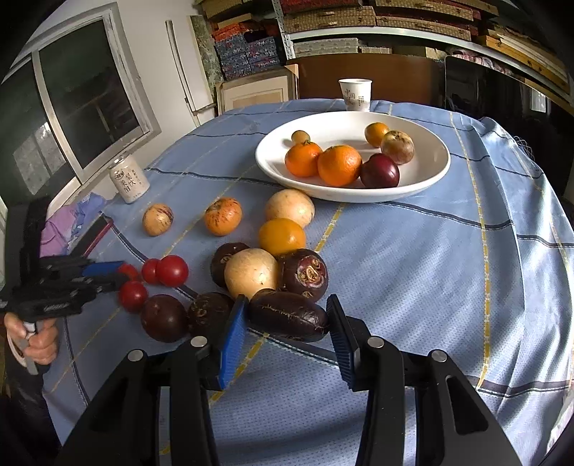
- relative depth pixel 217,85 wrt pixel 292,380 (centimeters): 115.7
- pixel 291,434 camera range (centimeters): 9.7
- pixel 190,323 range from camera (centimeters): 14.6
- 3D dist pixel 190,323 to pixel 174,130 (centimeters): 155.8
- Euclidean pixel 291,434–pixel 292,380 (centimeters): 3.8
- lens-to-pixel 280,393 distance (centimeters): 11.8
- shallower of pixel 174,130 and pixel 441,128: pixel 441,128
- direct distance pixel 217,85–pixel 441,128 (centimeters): 159.3
